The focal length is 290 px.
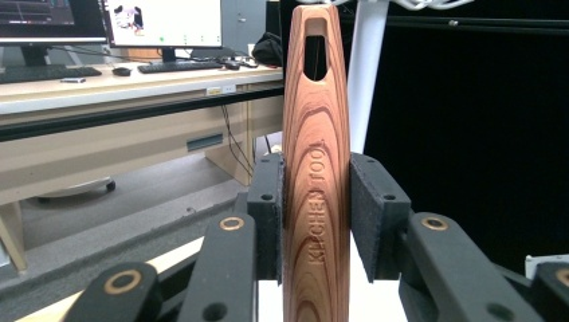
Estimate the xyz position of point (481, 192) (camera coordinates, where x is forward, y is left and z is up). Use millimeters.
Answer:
(1049, -712, -113)

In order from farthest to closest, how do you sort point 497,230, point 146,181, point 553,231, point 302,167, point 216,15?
1. point 146,181
2. point 216,15
3. point 497,230
4. point 553,231
5. point 302,167

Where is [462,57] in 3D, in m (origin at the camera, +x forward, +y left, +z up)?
(0.980, -0.602, 0.354)

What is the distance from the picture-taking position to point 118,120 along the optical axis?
0.99m

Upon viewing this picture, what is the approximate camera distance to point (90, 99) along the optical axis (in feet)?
3.73

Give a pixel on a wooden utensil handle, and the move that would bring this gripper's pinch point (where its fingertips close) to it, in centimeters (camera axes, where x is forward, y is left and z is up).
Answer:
[316, 167], offset (-1.8, -0.1, 0.6)

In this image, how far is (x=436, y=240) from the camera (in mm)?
63

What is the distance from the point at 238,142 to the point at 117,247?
0.81m

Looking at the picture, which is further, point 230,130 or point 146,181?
point 146,181

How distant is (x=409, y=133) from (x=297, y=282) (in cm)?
122.8

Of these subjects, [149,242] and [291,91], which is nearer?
[291,91]

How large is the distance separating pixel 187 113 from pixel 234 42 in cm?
282.9

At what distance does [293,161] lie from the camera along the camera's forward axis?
0.10 metres

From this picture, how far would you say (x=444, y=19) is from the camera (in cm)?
99.8

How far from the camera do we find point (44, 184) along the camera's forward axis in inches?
47.52

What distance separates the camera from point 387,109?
125.0cm

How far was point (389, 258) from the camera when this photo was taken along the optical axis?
7.9cm

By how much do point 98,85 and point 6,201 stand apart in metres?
0.59
